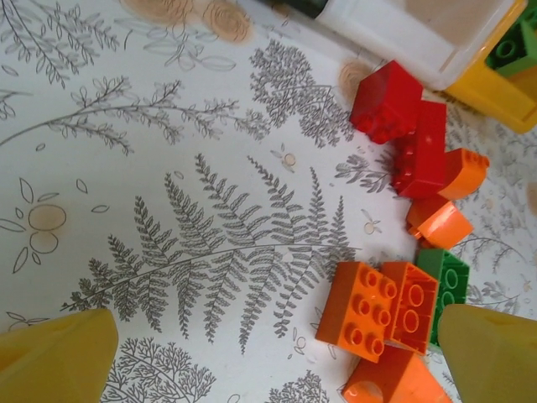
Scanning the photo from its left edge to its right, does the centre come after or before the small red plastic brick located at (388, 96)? before
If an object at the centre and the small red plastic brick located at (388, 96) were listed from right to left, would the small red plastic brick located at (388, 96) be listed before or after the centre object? before
